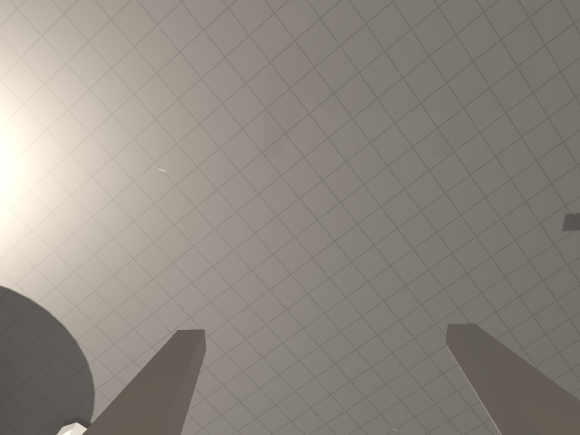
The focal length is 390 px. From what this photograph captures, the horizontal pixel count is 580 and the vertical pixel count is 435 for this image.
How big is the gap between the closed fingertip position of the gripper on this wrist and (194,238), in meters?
0.10

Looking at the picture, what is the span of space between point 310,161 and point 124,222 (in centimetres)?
9.7

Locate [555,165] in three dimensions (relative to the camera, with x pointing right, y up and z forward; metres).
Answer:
(0.128, 0.025, 0.186)

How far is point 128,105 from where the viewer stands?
0.18 metres

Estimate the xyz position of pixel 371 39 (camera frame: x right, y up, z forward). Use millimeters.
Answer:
(36, 79, 172)

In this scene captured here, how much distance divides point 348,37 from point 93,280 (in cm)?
17.3

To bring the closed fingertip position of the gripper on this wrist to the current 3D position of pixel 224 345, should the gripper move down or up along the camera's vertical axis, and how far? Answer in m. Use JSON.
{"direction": "down", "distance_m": 0.036}

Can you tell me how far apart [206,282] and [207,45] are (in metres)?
0.11

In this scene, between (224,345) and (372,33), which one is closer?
(372,33)

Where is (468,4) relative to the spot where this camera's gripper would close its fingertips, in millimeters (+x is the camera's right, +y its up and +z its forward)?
(68, 127, 56)

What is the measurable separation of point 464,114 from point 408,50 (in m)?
0.04

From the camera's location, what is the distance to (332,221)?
0.634 feet

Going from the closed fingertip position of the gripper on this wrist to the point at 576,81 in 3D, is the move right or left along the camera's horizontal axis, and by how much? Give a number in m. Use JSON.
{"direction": "right", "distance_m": 0.121}

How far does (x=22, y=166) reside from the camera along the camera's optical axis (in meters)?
0.19

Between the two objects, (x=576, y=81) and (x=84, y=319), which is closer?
(x=576, y=81)

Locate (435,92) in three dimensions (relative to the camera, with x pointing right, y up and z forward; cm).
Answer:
(6.7, 5.7, 17.8)

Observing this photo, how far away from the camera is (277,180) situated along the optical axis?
18.8 cm

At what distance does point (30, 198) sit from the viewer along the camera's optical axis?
0.19 meters

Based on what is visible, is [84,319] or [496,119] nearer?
[496,119]

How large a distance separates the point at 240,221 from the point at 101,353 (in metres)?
0.11

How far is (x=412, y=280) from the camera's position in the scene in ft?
0.66

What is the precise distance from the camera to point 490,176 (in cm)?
18.8

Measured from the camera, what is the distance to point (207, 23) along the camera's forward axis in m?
0.17

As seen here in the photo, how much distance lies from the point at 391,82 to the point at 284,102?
50 mm

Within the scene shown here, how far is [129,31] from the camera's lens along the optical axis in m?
0.17
